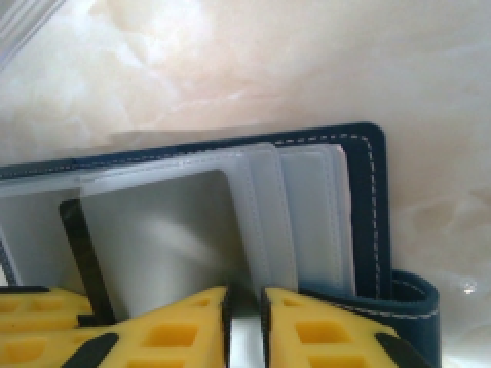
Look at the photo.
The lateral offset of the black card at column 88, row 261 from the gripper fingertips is 2.3 inches to the left.
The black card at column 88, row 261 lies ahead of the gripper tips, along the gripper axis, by 0.8 inches.
